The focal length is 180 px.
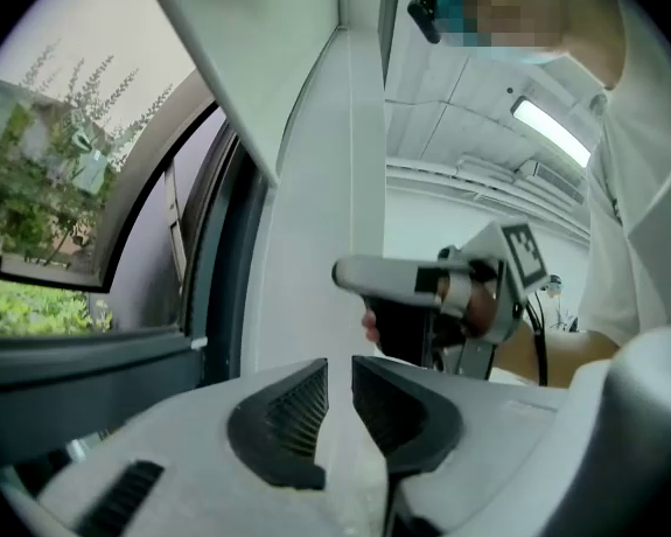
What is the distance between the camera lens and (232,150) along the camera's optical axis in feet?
0.809

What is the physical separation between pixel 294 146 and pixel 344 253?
264mm

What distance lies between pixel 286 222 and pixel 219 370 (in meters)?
0.278

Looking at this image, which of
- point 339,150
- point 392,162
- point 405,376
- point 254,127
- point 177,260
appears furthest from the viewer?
point 392,162

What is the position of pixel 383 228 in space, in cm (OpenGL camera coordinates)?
(8.1, 6.9, -29.1)

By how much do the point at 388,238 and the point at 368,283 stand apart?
1866mm

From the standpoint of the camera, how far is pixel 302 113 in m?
0.350

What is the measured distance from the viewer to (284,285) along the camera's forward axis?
0.933 feet

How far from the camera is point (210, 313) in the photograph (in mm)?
246

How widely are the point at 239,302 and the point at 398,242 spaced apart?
1.846 meters

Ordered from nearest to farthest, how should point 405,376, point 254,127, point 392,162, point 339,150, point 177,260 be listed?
1. point 405,376
2. point 254,127
3. point 177,260
4. point 339,150
5. point 392,162

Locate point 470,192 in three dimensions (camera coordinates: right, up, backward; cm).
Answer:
(155.1, 89.0, -165.6)

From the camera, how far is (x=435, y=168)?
1.480 m

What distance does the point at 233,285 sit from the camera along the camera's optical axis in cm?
25.4

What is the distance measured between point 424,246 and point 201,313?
2033mm

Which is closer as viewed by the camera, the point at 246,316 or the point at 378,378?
the point at 378,378

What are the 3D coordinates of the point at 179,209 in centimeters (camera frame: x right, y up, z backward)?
(-29.5, 11.5, -26.0)

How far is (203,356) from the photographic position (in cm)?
23.0

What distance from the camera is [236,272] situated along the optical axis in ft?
0.846

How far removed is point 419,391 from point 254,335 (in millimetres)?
283

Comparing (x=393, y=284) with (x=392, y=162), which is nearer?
(x=393, y=284)

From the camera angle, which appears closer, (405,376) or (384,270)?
(405,376)

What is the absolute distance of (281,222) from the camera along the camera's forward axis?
0.997 feet
